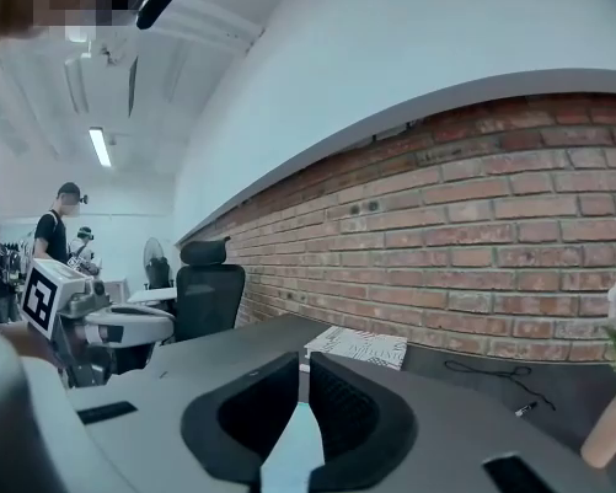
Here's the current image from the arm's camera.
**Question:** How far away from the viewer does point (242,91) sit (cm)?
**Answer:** I'd estimate 110.9 centimeters.

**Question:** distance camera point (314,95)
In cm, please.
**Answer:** Estimated at 60.2 centimeters.

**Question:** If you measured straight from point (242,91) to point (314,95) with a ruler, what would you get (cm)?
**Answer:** Around 90.5 centimeters, point to point.

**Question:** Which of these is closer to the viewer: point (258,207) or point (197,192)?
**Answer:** Point (258,207) is in front.

